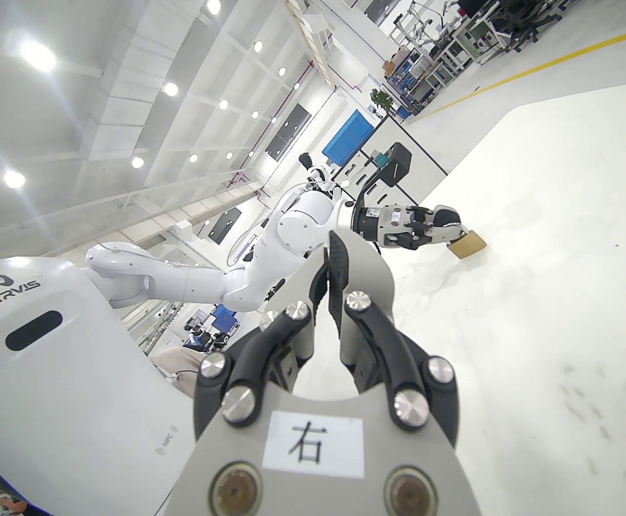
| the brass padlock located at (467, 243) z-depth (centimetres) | 34.3 |
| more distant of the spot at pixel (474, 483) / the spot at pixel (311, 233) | spot at pixel (311, 233) |
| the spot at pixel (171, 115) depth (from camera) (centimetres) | 340.0 |
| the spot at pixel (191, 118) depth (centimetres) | 384.6 |
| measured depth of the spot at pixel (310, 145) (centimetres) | 561.8 |
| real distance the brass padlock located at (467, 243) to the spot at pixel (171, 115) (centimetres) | 433.5 |
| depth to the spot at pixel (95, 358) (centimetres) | 30.6 |
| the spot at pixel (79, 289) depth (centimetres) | 34.0 |
